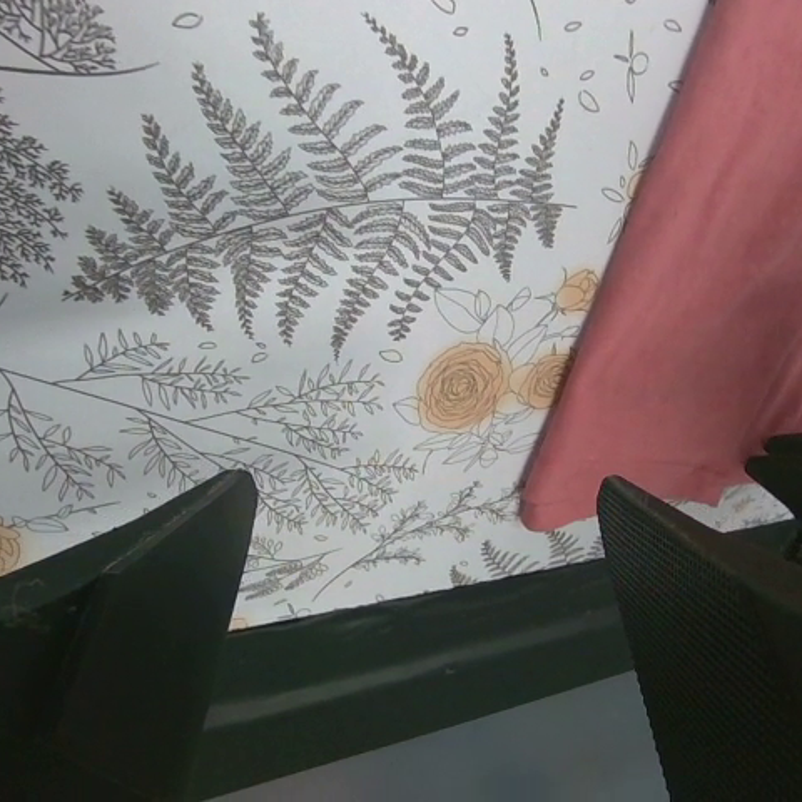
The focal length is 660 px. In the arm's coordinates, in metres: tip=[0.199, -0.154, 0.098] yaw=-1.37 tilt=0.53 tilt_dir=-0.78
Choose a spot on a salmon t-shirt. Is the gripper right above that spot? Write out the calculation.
Salmon t-shirt: at (786, 291)
Spot straight below the gripper: (309, 329)
Offset right in the image: about 0.221 m
Offset up in the image: about -0.026 m, after correcting for the viewing angle (in raw pixels, the point is above the landing spot)
Image right, in the arm's axes = (cos(yaw), sin(yaw)) = (cos(-1.37), sin(-1.37)) = (0.199, -0.980)
Image up, in the arm's axes = (-sin(yaw), cos(yaw)) = (0.980, 0.199)
Move = offset right * image right + offset up * image up = 0.221 * (0.199, -0.980) + (-0.026) * (0.980, 0.199) = (0.018, -0.222) m
Goal = tip + move = (0.199, -0.154) + (0.018, -0.222) = (0.217, -0.376) m
Distance to move = sqrt(0.018^2 + (-0.222)^2) = 0.223 m
Lined up (within 0.02 m)? 0.223 >= 0.02, so no
